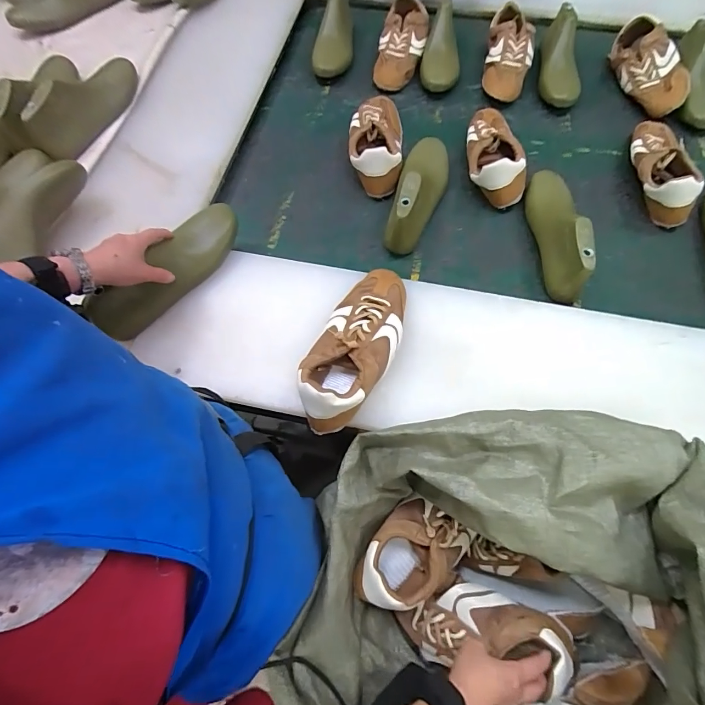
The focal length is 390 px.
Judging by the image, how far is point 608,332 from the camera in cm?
57.9

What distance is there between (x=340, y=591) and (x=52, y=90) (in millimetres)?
907

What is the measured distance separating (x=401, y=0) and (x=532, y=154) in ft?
1.590

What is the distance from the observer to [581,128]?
2.759ft

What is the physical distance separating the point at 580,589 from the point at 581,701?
12.7 centimetres

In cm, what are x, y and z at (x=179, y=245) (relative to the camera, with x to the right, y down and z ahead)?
(-26.1, -16.1, 59.2)

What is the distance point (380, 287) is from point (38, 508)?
1.578 ft

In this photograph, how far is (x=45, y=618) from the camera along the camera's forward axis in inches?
5.83

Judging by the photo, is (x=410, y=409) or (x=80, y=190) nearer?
(x=410, y=409)

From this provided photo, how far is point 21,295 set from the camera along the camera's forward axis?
0.223 meters

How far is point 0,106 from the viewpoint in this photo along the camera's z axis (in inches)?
26.03

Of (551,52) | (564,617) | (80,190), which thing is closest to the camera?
(564,617)

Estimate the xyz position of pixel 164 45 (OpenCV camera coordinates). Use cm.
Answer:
(-42.0, -68.6, 87.4)

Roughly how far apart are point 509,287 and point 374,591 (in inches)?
20.05

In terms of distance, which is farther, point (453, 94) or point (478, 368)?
point (453, 94)

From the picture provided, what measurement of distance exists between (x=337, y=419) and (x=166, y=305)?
316mm

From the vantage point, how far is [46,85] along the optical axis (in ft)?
2.174

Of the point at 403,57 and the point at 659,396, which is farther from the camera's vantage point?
the point at 403,57

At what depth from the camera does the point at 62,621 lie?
6.04 inches

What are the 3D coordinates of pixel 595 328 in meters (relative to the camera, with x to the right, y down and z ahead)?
(0.361, -0.036, 0.582)

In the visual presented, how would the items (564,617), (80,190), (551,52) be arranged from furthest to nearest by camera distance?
(551,52) > (80,190) > (564,617)

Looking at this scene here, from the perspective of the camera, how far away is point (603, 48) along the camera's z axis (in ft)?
3.041

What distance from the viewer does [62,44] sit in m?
0.865
